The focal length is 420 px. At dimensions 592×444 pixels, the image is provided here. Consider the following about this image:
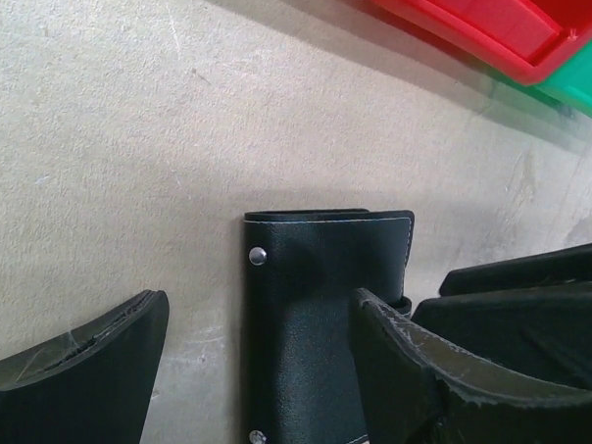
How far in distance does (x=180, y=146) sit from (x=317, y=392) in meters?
0.113

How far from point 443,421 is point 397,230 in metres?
0.125

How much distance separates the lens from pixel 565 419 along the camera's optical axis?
0.146 feet

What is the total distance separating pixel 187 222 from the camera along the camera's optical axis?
0.155 metres

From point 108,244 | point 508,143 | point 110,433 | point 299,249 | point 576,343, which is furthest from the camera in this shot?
point 508,143

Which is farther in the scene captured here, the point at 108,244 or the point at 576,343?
the point at 108,244

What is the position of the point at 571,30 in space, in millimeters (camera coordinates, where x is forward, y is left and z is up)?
(203, -129, 90)

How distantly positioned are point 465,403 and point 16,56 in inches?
5.67

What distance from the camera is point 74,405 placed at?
79 mm

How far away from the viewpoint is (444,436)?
0.224 ft

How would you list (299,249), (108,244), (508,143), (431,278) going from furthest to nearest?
(508,143) → (431,278) → (299,249) → (108,244)

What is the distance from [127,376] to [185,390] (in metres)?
0.057

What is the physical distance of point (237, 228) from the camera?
0.167 meters

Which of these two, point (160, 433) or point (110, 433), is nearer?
point (110, 433)

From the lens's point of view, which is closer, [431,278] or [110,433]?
[110,433]

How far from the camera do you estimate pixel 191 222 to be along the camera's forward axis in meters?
0.156

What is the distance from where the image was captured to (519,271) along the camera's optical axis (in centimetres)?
15.6

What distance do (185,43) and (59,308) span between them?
0.101 meters

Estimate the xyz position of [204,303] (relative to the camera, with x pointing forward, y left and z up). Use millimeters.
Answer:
(161, 36, -31)

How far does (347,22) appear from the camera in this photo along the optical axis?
0.190 meters

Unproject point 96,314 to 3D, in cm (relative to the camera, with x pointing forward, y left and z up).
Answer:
(13.9, 6.8, -3.1)

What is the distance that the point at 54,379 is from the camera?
71 mm

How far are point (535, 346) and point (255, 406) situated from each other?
0.103 m
